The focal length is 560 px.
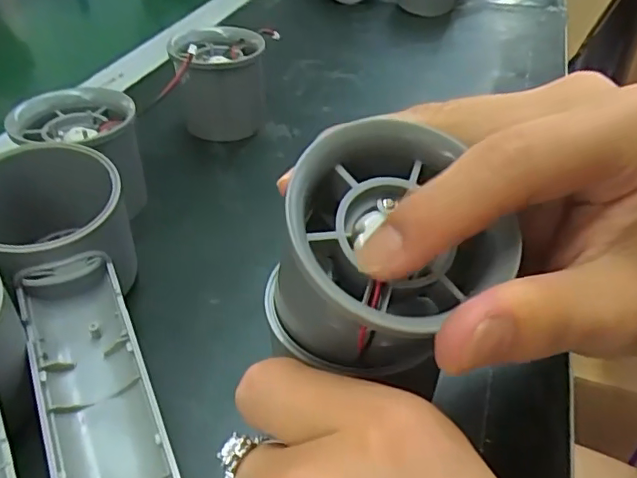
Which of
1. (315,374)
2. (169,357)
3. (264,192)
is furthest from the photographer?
(264,192)

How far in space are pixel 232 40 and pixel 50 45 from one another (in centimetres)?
116.4

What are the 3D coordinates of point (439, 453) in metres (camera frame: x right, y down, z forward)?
(0.022, 0.040, 0.103)

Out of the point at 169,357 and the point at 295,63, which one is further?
the point at 295,63

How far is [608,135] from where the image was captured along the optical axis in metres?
0.123

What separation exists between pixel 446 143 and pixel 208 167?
203 mm

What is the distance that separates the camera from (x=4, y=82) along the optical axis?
1.408 m

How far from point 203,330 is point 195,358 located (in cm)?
1.6

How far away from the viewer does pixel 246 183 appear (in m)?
0.307

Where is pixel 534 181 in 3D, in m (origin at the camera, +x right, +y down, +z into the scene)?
(0.046, -0.012, 0.118)

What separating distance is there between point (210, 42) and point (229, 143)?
0.063 metres

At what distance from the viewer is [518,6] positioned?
56.3cm

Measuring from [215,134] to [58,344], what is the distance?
178mm

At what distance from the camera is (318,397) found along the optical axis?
119 mm

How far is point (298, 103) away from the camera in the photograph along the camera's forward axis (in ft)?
1.277

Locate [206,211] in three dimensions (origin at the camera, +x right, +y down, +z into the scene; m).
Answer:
(-0.058, -0.014, 0.289)

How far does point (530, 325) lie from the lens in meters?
0.113

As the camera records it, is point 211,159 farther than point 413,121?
Yes

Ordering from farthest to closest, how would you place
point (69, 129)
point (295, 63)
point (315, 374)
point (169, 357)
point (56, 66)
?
point (56, 66), point (295, 63), point (69, 129), point (169, 357), point (315, 374)

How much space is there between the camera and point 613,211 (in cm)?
13.4

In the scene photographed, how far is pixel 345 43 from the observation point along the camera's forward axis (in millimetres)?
481

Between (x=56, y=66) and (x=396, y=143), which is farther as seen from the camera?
(x=56, y=66)

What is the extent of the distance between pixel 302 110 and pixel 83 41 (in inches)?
41.68
